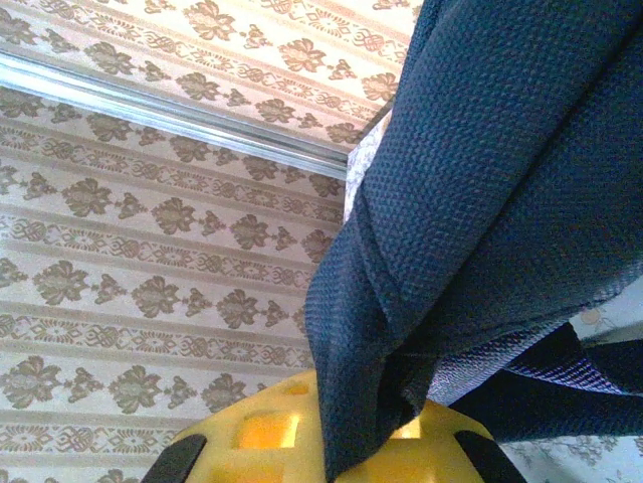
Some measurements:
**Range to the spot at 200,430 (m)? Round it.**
0.07

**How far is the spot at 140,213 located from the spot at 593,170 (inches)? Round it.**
27

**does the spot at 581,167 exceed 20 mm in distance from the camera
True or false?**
true

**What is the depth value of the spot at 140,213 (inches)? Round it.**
26

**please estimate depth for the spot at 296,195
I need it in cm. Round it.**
78

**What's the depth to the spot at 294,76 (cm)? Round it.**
62

